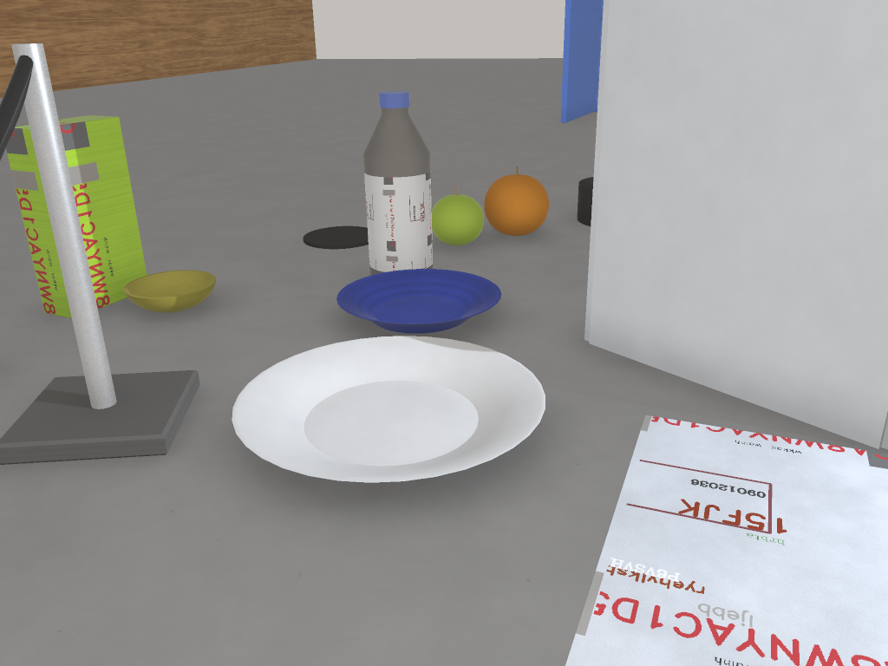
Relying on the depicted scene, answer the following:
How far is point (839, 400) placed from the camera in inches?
18.91

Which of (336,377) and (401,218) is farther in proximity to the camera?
(401,218)

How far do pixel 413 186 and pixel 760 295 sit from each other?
353 millimetres

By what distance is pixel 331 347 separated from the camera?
0.58 m

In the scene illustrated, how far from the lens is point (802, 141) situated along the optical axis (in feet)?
1.49

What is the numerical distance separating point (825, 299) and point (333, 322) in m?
0.40

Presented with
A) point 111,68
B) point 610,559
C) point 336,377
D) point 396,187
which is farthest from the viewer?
point 111,68

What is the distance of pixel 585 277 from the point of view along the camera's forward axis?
2.574 ft

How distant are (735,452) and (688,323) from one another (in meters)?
0.11

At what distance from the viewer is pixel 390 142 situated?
2.366 feet

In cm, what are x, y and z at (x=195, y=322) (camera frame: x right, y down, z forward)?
(-22.5, -1.0, 69.0)

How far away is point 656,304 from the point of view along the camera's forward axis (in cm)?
56.7

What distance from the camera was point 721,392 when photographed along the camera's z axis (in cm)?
54.4

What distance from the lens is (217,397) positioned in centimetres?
55.1

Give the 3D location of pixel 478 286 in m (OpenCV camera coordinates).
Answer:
(0.032, -0.044, 0.718)

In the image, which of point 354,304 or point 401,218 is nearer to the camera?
point 354,304

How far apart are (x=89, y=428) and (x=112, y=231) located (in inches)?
11.95
